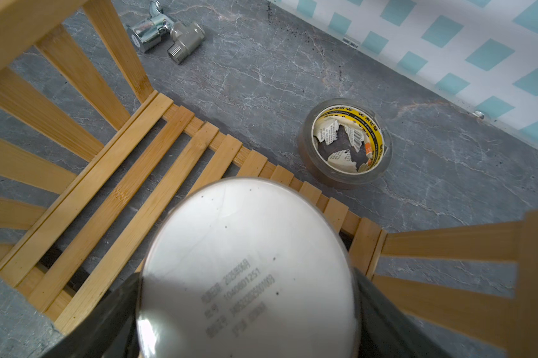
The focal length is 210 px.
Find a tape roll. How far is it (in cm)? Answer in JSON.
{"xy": [342, 109], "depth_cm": 25.8}
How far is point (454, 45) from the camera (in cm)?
28.3
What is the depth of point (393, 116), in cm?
28.1
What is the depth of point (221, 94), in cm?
27.7
